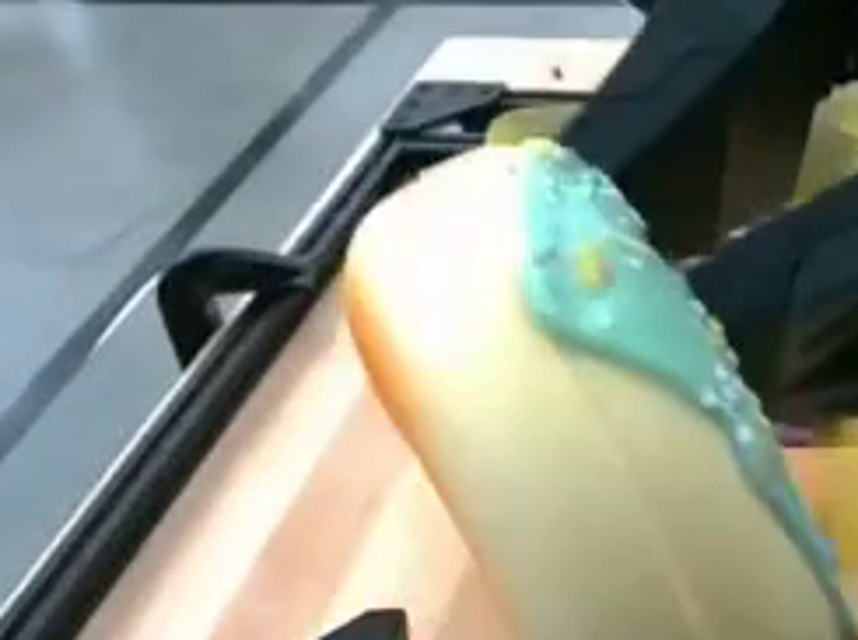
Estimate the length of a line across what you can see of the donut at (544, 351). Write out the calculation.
Physical span: about 2.6 cm
Opposite edges: (494, 590), (772, 434)
Span in pixels = sqrt((772 - 494)^2 + (590 - 434)^2) = 319 px
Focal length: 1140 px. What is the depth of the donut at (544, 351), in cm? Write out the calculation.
Depth = focal length * physical span / span in pixels = 1140 * 2.6 / 319 = 9.3 cm
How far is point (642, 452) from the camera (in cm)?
8.8
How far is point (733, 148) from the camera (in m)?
0.155
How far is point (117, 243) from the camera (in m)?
2.326
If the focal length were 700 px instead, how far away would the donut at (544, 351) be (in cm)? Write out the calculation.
Depth = focal length * physical span / span in pixels = 700 * 2.6 / 319 = 5.7 cm
